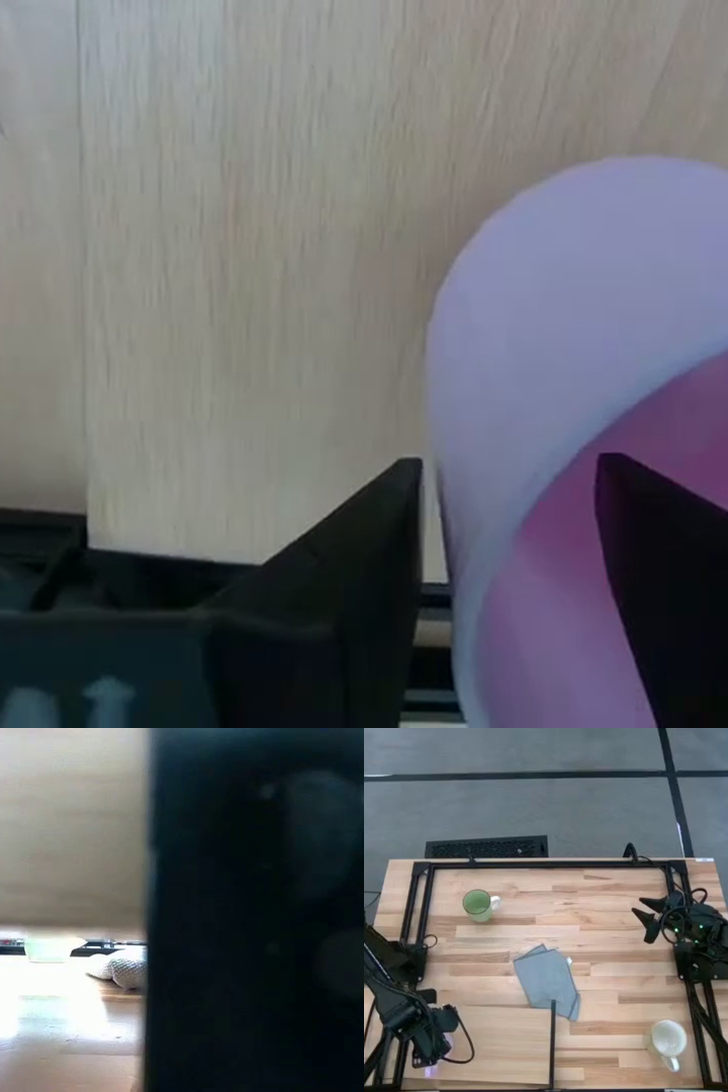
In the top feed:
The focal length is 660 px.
sensor-to-pixel [417, 47] distance ... 0.130 m
pixel [151, 51] distance from viewpoint ... 0.130 m
which nearer pixel [63, 298] or pixel [239, 273] ... Pixel [239, 273]
spatial distance pixel [601, 128] to pixel [151, 51] ... 0.092 m
range to pixel [370, 43] ... 0.129 m
pixel [291, 225] camera range ... 0.146 m
real distance pixel [291, 225] to pixel [239, 273] ... 0.016 m
